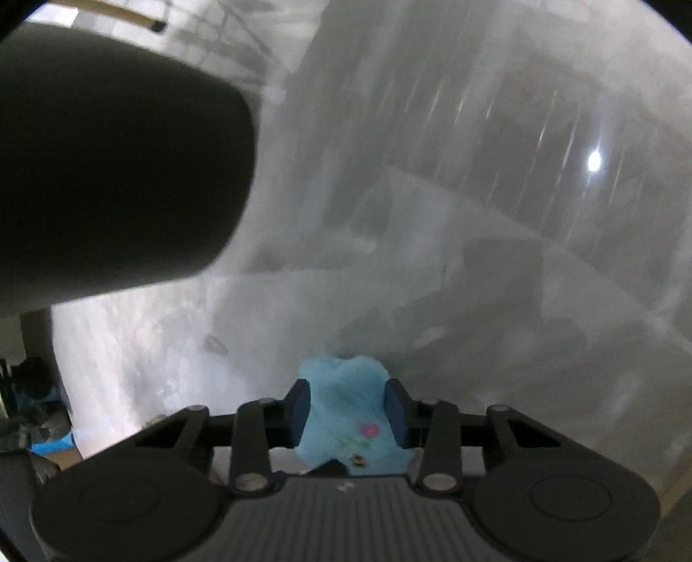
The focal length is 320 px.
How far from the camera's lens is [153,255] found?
181 mm

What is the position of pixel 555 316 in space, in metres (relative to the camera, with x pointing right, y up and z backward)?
(0.105, -0.003, -0.139)

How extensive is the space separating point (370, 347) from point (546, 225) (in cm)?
11.9

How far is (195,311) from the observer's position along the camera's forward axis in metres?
0.259

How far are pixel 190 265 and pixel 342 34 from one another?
202mm

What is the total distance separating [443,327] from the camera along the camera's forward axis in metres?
0.167

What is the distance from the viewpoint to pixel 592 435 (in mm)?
134

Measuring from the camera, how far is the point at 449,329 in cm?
16.5

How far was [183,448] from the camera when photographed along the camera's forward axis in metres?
0.068

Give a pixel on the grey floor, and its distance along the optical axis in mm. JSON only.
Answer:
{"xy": [433, 260], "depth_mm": 163}

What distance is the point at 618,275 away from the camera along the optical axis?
0.120m

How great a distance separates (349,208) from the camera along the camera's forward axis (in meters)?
0.181

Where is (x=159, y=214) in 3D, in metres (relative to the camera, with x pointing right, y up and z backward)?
(-0.114, 0.058, -0.165)

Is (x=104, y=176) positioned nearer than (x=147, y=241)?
Yes

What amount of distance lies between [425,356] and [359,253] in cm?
6.9

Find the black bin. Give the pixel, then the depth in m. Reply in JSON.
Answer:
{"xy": [108, 173], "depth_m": 0.119}

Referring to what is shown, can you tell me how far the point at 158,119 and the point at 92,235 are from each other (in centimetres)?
7.3

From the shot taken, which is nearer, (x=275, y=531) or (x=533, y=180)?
(x=275, y=531)

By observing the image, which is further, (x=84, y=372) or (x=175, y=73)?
(x=84, y=372)
